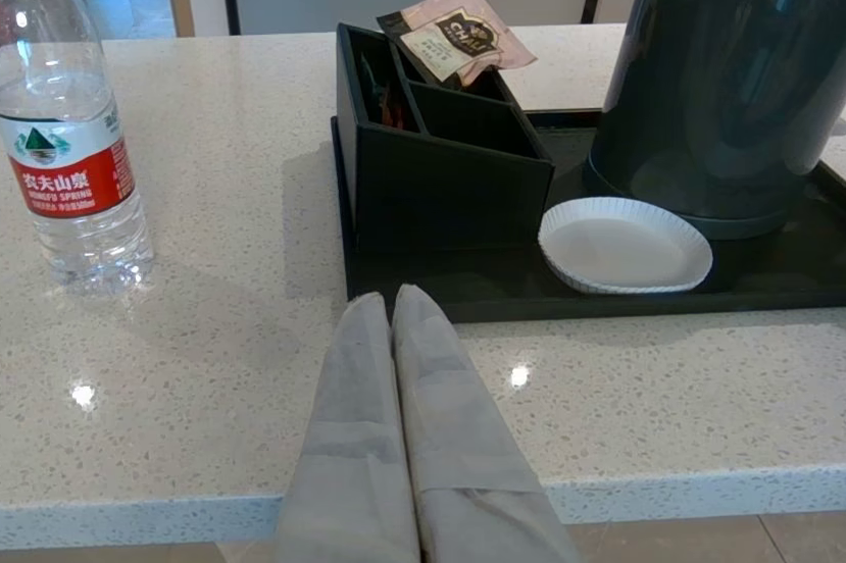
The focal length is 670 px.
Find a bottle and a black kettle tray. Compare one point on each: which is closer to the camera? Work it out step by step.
Bottle: at (35, 45), depth ≈ 30.8 cm
Black kettle tray: at (838, 259), depth ≈ 41.6 cm
Comparison: 30.8 < 41.6
Answer: bottle
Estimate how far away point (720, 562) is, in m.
1.19
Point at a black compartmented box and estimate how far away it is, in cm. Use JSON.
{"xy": [452, 180], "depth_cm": 39.0}
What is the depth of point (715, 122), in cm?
39.3
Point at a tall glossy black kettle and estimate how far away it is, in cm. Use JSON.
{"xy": [751, 50], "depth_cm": 36.3}
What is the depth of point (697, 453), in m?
0.32
